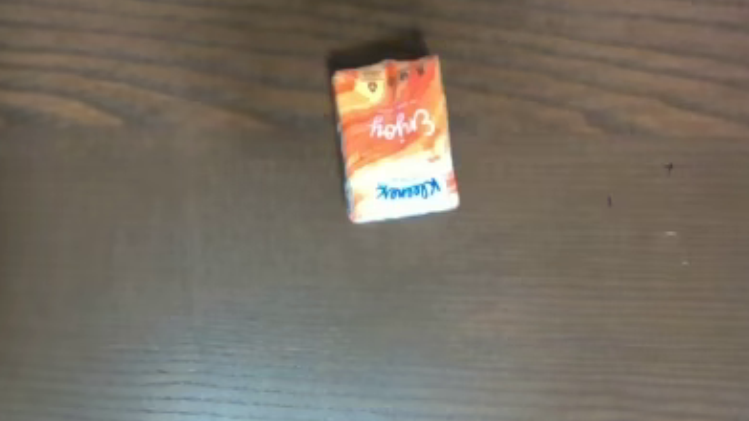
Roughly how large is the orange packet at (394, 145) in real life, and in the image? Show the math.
Actual size ≈ 7.5 cm
Edge pixels: (384, 61), (404, 215)
Size in the image = √((404 − 384)² + (215 − 61)²) = 155 px
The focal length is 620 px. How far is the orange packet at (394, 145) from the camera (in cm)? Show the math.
Distance = focal length × actual size / size in the image = 620 × 7.5 / 155 = 30.0 cm
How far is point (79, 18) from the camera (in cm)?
31.5
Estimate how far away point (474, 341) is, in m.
0.329
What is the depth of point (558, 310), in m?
0.331
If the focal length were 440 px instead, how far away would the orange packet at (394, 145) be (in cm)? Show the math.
Distance = focal length × actual size / size in the image = 440 × 7.5 / 155 = 21.3 cm
